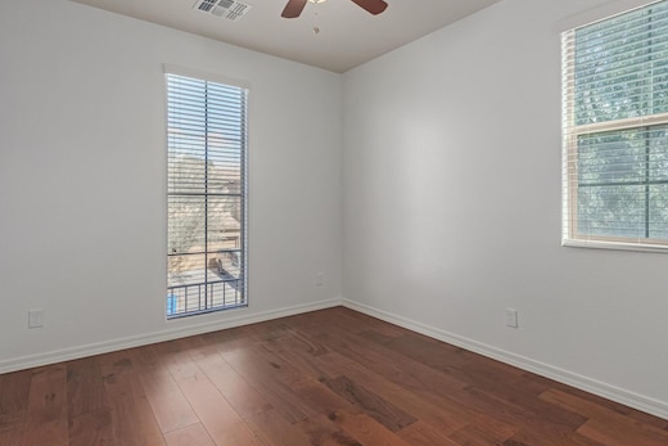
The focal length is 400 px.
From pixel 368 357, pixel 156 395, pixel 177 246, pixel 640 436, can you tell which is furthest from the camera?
pixel 177 246

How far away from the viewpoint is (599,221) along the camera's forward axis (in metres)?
2.39

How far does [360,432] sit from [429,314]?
1.63 metres

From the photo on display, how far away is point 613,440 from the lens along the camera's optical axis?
1928 millimetres

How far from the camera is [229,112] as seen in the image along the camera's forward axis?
12.6 ft

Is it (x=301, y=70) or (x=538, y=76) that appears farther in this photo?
(x=301, y=70)

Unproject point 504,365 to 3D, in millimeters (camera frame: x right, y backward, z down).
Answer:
(1244, -2847, 1035)

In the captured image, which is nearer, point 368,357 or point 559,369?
point 559,369

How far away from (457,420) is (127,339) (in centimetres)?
265

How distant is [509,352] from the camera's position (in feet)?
9.44

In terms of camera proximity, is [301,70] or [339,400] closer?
[339,400]

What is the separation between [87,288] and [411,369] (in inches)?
99.9

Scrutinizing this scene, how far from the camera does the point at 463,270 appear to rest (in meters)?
3.20

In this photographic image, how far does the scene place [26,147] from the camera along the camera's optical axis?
296 cm

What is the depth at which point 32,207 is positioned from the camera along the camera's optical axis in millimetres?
3001

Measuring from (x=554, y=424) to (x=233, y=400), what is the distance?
181 cm

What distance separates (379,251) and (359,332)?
87 centimetres

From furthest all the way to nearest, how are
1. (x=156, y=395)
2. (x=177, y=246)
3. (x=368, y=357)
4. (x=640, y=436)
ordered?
(x=177, y=246) > (x=368, y=357) > (x=156, y=395) > (x=640, y=436)

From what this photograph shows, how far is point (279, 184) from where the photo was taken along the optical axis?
4.15 m

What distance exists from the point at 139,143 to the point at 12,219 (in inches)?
39.3

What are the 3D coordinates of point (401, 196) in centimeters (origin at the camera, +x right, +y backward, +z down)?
(67, -380, -27)

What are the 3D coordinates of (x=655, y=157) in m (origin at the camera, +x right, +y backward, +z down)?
(1.84, -2.11, -0.37)

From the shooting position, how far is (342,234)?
4.62m
